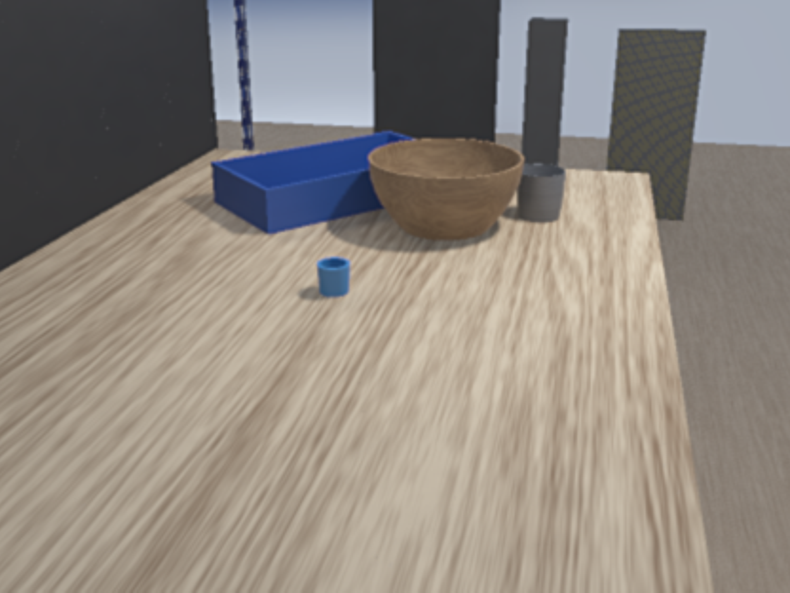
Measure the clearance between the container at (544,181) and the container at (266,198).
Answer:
~13.0 centimetres
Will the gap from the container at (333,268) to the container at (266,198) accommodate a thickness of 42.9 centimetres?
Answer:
no
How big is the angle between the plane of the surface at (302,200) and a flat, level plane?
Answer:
~90°
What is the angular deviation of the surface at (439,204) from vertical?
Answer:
~18°
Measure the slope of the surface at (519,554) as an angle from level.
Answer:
~0°
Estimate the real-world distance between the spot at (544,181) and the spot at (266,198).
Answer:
~38.9 centimetres
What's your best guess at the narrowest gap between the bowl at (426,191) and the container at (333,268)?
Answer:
~15.3 centimetres
